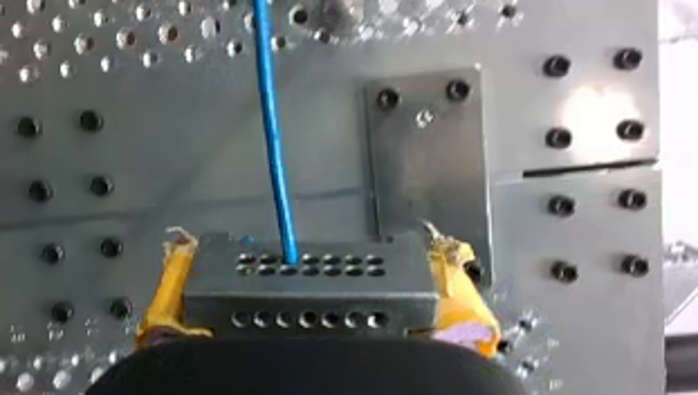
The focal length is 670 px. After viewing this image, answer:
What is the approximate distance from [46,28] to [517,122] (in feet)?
0.77

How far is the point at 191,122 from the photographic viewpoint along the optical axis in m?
0.34

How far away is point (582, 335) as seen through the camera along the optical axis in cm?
33.6

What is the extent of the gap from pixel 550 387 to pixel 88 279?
0.788 feet

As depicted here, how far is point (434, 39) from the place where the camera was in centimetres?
32.3

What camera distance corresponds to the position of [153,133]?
0.34 metres

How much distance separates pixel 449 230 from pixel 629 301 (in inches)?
3.65

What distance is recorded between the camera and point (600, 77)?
32.1 centimetres

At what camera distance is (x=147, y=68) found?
333 millimetres

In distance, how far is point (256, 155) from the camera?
33.6 cm

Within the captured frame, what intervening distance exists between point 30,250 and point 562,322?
0.893ft

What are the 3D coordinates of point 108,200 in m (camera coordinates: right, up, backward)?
(-0.123, -0.002, -0.340)

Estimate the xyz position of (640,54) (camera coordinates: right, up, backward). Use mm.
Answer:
(131, 64, -318)

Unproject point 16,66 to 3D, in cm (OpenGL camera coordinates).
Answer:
(-16.6, 6.6, -33.6)

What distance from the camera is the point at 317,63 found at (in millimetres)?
329

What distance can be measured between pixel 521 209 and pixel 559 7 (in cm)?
9.3

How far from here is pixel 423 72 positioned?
1.064 feet

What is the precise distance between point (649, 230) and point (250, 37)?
0.21 metres
